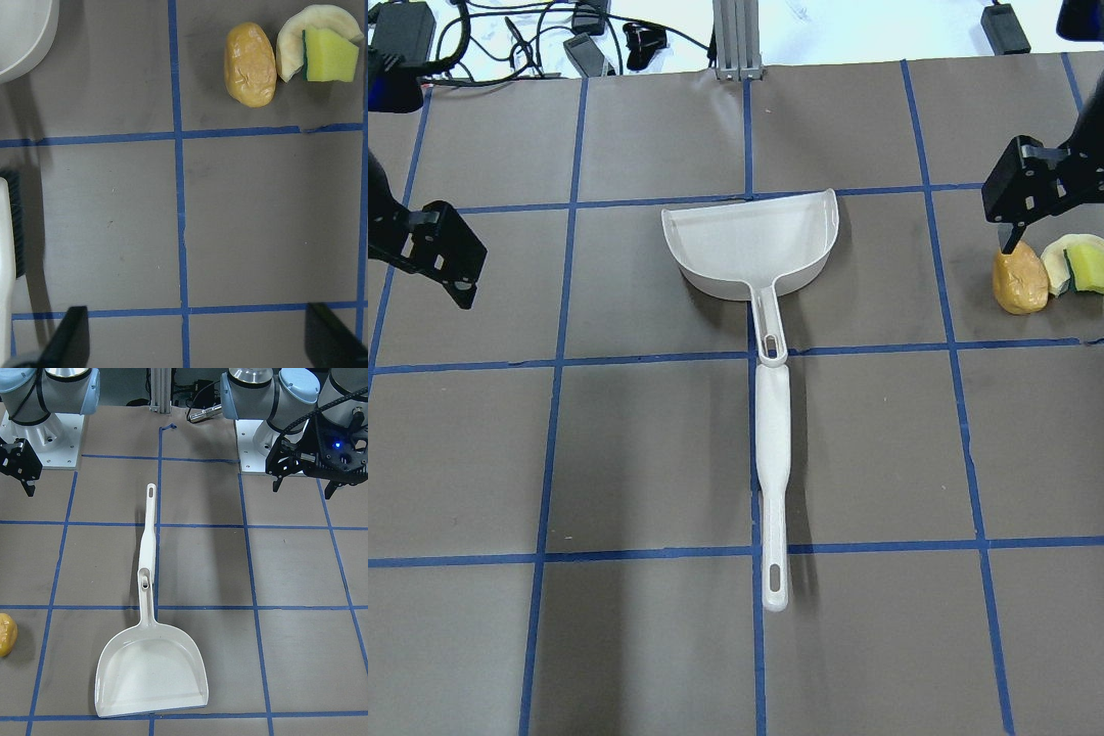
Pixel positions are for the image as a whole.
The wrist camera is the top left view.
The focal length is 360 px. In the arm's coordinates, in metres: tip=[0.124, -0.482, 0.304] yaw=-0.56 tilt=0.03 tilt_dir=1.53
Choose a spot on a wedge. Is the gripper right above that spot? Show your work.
Wedge: at (330, 54)
Spot straight below the gripper: (184, 211)
Offset right in the image ≈ 0.163 m
Offset up in the image ≈ 0.178 m
Image right, in the arm's axes = (cos(yaw), sin(yaw)) = (cos(-0.56), sin(-0.56)) = (0.847, -0.531)
Image up, in the arm's axes = (-sin(yaw), cos(yaw)) = (0.531, 0.847)
Move = offset right · image right + offset up · image up = 0.163 · (0.847, -0.531) + 0.178 · (0.531, 0.847) = (0.233, 0.064) m
Target = tip + move = (0.124, -0.482) + (0.233, 0.064) = (0.357, -0.418) m
Length of the move = √(0.233² + 0.064²) = 0.242 m
Lined up (within 0.02 m)? 0.242 ≥ 0.02, so no
